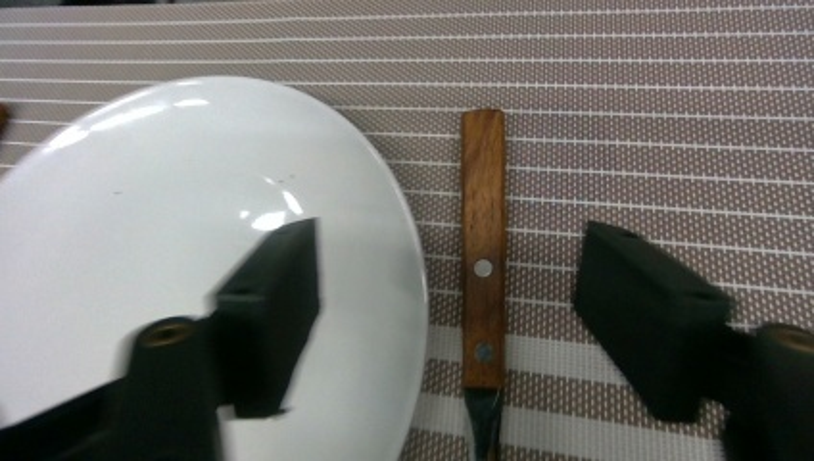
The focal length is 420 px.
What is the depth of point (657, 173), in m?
0.150
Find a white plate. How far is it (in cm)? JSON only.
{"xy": [144, 196], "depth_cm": 18.0}
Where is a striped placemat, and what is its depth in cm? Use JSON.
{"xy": [651, 91], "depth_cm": 16.1}
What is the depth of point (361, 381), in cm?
13.5
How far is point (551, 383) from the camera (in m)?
0.134
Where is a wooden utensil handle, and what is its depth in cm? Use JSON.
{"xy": [482, 121], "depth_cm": 15.4}
